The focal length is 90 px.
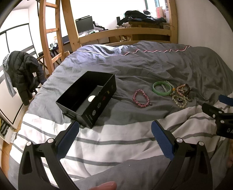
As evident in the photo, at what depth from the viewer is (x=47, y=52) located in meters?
0.471

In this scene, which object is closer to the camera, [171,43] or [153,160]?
[153,160]

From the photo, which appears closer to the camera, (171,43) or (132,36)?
(171,43)

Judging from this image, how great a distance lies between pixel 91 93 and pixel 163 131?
0.982ft

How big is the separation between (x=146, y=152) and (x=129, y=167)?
0.184 feet

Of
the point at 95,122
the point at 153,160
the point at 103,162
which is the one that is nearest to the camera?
the point at 153,160

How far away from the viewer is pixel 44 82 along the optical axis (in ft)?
3.650

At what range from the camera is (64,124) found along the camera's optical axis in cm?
23.2

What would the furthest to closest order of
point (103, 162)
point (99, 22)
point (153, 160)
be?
point (99, 22) → point (103, 162) → point (153, 160)

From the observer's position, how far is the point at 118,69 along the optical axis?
0.402m

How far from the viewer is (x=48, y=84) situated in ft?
1.151

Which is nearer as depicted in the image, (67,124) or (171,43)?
(67,124)

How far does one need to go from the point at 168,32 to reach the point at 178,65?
694 millimetres

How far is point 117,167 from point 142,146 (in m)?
0.077

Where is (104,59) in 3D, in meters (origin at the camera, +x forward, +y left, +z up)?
(0.538, 0.077, 0.225)

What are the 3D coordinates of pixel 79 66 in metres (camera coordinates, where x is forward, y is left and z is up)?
(0.458, 0.203, 0.160)

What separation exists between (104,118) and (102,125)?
25 mm

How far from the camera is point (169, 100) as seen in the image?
258 millimetres

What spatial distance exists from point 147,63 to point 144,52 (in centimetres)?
16.5

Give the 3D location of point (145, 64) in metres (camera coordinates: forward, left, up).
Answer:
(0.412, -0.143, 0.151)

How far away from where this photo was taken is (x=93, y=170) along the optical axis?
145 millimetres

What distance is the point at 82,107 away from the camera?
0.940 feet

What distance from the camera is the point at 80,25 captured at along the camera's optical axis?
1.345 metres
